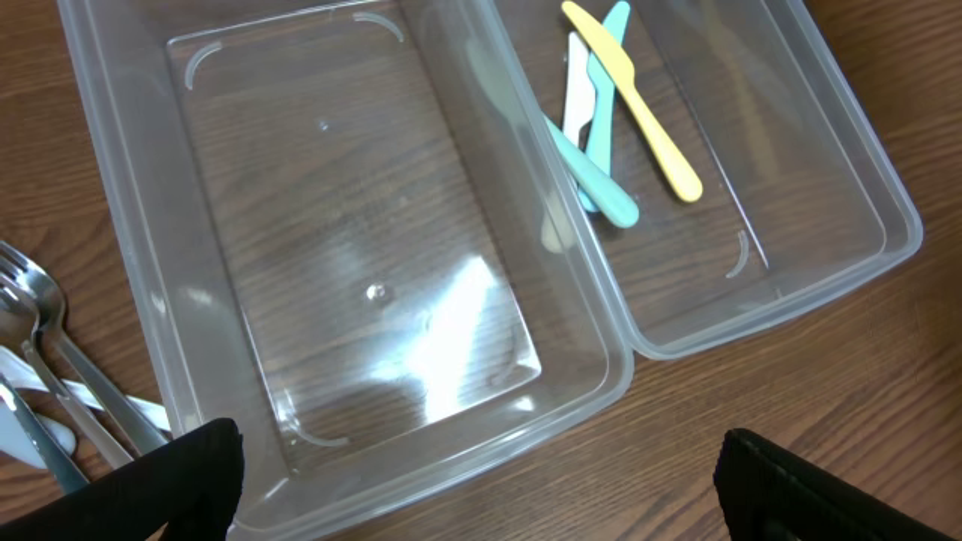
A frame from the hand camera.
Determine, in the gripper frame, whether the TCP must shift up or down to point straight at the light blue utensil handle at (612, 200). down
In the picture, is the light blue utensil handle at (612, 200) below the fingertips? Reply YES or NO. NO
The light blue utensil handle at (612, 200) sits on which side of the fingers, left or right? right
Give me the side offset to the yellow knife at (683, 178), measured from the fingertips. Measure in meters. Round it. right 0.14
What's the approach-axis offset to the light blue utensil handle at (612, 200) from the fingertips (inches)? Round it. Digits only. 10
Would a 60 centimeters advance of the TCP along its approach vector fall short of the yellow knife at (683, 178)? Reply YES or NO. NO
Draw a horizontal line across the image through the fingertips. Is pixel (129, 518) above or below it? below
